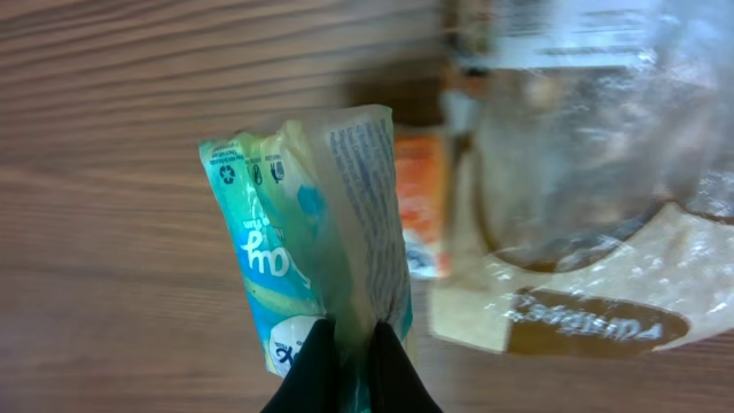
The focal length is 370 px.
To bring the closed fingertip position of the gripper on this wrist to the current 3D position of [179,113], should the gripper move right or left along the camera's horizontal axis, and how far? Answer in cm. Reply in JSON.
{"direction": "left", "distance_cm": 10.1}

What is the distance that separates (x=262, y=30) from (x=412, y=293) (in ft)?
0.55

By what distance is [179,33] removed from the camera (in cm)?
18.6

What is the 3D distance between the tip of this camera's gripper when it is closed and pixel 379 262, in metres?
0.02

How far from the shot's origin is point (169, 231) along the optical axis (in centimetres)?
23.6

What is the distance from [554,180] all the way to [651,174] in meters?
0.04

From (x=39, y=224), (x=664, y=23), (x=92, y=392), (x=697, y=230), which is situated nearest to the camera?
(x=664, y=23)

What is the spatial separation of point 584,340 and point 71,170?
1.007 ft

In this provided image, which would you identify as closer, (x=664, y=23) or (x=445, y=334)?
(x=664, y=23)

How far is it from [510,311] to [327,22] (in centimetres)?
17.0

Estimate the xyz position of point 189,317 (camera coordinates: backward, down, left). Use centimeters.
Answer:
(-26.4, 8.0, 12.4)

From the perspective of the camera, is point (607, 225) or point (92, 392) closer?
point (607, 225)

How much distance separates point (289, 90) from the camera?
0.621 ft

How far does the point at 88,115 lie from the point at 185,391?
0.727 feet

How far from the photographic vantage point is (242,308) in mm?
253

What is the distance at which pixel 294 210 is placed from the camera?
82mm

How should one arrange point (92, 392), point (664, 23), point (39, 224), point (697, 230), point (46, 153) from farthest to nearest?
point (92, 392) → point (39, 224) → point (46, 153) → point (697, 230) → point (664, 23)

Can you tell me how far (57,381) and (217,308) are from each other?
193 millimetres

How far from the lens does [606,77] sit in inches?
5.31

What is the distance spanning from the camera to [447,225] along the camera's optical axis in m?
0.19

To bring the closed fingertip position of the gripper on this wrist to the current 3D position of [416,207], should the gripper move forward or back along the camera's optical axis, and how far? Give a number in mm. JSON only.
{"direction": "forward", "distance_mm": 86}

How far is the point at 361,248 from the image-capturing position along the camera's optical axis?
0.09 meters

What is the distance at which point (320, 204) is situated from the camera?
0.267ft

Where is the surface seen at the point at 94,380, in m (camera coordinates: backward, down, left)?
(-0.312, 0.148, 0.228)

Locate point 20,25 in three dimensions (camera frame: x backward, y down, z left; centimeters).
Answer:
(-19.6, -9.5, 18.2)

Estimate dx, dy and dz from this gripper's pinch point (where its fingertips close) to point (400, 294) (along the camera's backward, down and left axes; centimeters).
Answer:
(-1.2, -0.9, -1.1)

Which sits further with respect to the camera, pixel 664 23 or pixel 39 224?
pixel 39 224
